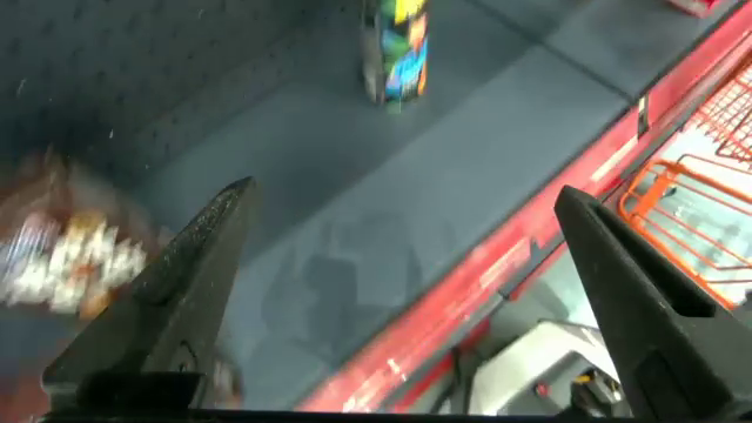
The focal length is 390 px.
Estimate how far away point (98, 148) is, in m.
0.36
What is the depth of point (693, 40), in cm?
43.7
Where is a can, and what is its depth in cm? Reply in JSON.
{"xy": [395, 18], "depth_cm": 31.2}
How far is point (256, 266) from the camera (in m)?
0.35
